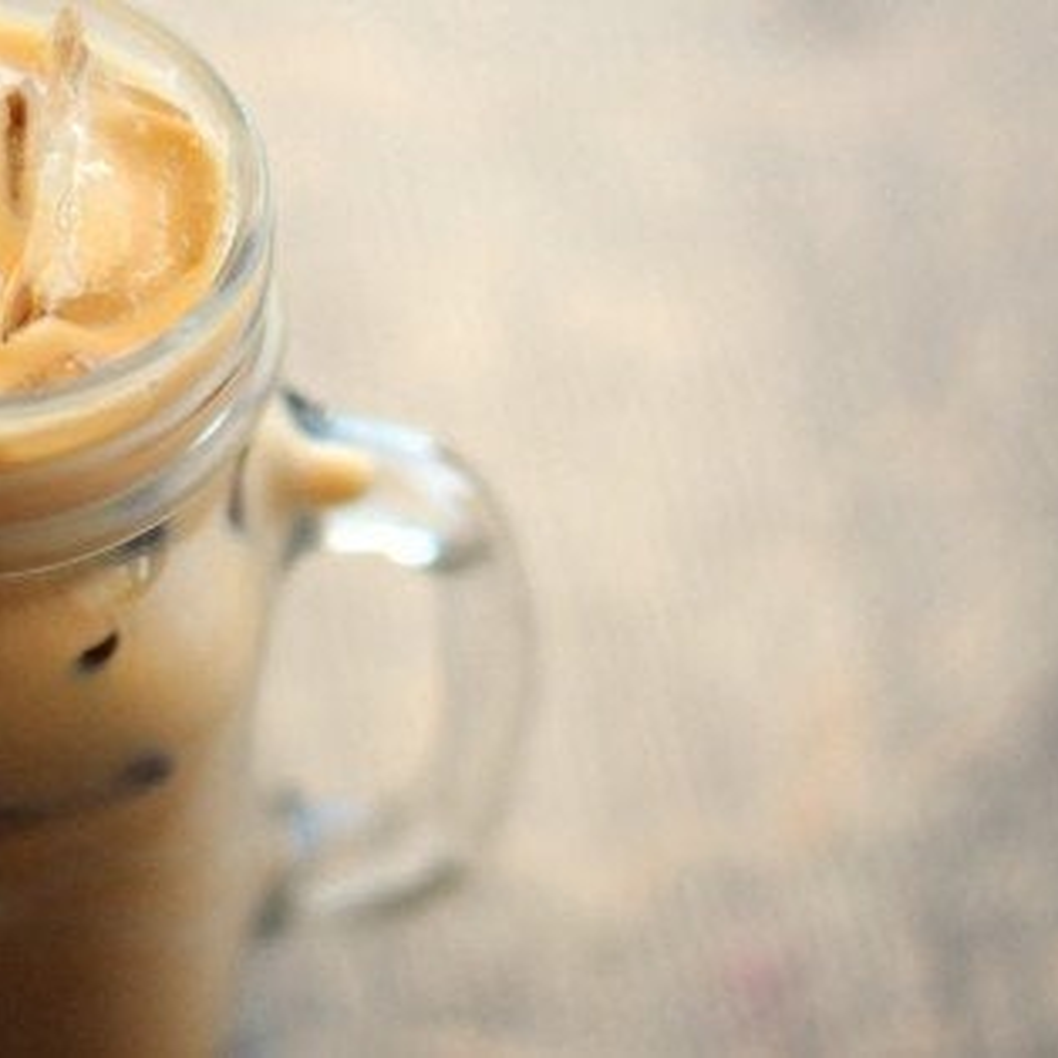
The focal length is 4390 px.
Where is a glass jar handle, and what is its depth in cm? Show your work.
Position in the image: (473, 668)
Opposite edges: (399, 904), (432, 439)
Span in pixels = sqrt((432 - 399)**2 + (904 - 439)**2) = 466 px
Real span ~ 5.5 cm
Distance = focal length * real span / span in pixels = 4390 * 5.5 / 466 = 51.8 cm
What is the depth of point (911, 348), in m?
0.610
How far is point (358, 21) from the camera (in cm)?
64.0
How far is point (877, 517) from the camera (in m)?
0.586
